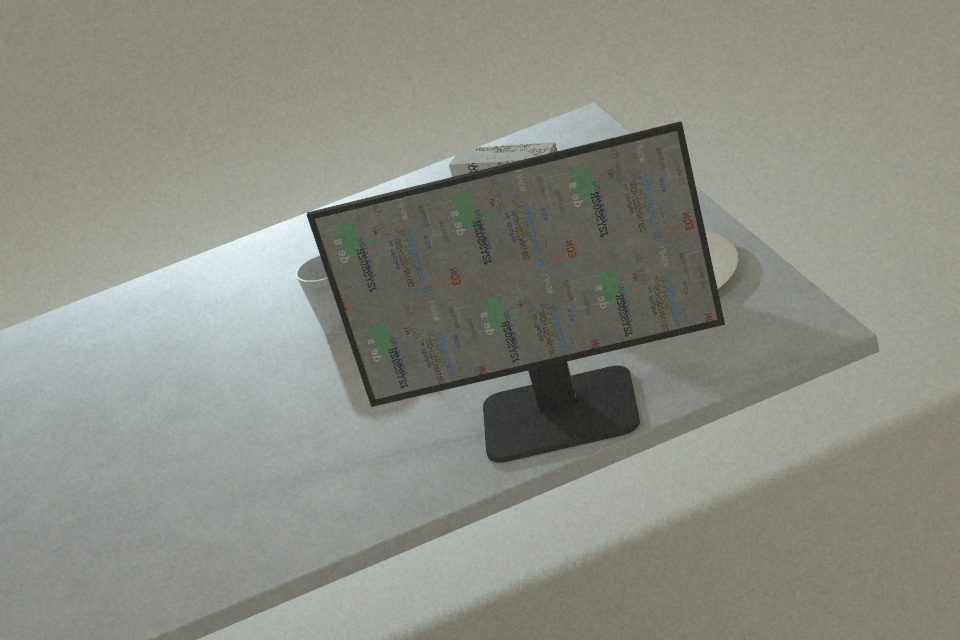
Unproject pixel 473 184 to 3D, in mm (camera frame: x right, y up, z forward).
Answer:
(-9, 179, 2420)

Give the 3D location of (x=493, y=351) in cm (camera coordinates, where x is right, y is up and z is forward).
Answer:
(1.9, -4.4, 255.1)

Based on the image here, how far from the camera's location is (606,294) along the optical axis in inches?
98.87

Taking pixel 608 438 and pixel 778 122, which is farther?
pixel 778 122

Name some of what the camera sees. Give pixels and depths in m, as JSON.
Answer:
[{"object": "monitor", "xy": [526, 283], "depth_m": 2.498}]

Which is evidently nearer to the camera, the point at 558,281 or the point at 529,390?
the point at 558,281

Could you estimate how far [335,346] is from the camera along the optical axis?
9.655 feet

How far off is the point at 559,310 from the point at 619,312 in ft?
0.273

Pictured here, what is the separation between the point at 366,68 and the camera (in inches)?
221.60

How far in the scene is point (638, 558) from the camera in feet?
10.816

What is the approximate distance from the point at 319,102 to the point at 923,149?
1.941 metres

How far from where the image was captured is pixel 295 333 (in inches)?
118.59

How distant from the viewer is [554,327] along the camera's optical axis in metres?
2.535

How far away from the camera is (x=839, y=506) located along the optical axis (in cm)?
328.0

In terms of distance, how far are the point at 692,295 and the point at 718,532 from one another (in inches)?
35.44

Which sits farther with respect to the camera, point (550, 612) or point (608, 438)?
point (550, 612)

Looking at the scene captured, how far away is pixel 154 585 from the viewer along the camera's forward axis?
2.508 metres

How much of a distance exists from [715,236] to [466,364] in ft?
1.839
